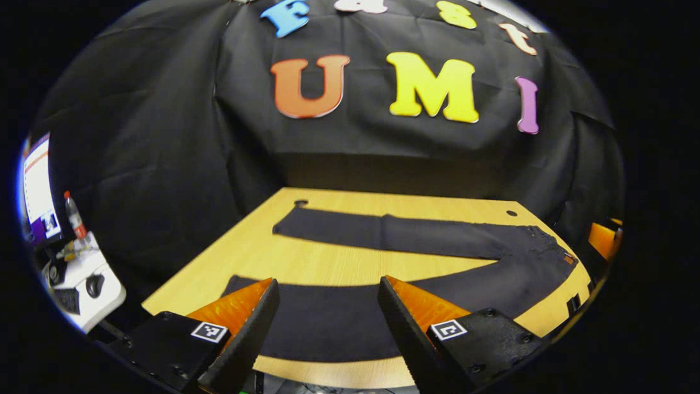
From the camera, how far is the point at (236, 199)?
Roughly 786 millimeters.

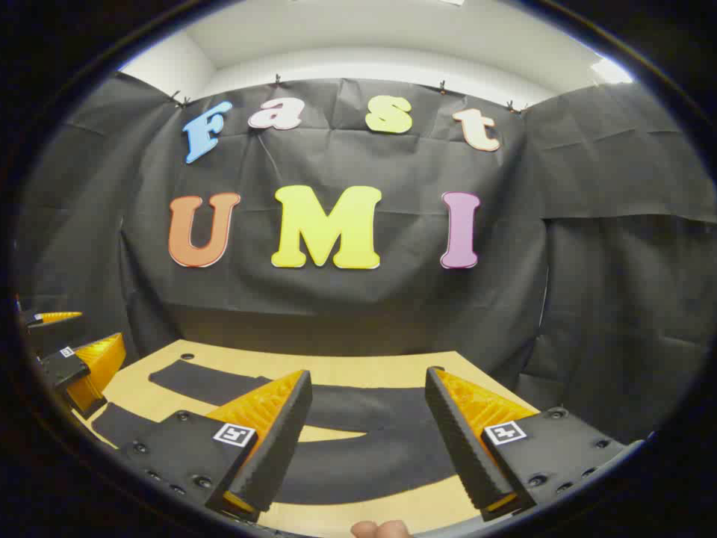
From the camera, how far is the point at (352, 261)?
Roughly 767 millimeters.

